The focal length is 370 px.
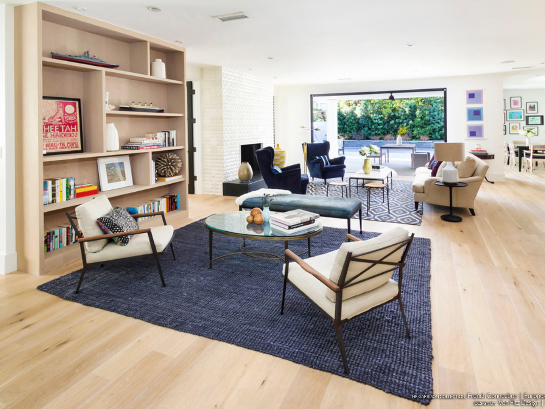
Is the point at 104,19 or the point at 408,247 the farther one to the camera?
the point at 104,19

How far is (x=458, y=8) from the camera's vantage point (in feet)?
12.6

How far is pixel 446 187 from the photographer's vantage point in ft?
18.5

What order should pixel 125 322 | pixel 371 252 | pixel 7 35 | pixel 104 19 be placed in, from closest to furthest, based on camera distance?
1. pixel 371 252
2. pixel 125 322
3. pixel 7 35
4. pixel 104 19

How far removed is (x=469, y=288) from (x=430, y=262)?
2.07ft

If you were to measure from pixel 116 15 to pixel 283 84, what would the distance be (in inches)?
266

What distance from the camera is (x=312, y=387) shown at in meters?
1.89

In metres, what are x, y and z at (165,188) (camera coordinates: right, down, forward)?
(-1.64, -0.24, 5.79)

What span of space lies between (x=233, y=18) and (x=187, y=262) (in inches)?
107

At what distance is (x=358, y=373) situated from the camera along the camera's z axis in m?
1.97

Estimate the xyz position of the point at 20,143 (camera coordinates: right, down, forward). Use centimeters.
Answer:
(-236, -57, 356)

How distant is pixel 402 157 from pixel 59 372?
14.5 metres

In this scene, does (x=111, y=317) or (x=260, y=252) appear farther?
(x=260, y=252)

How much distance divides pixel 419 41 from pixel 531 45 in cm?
190

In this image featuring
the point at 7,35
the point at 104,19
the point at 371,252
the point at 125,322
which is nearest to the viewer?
the point at 371,252

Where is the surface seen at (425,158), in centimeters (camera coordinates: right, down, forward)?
(465, -141, 1116)

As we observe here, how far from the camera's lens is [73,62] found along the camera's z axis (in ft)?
12.8

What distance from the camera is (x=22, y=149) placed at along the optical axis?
357cm

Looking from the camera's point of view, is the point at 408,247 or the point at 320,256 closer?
the point at 408,247

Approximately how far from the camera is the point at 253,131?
846 cm

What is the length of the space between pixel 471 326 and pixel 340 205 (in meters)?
2.16

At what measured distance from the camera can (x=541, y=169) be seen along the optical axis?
10640 millimetres

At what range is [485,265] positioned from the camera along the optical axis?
138 inches
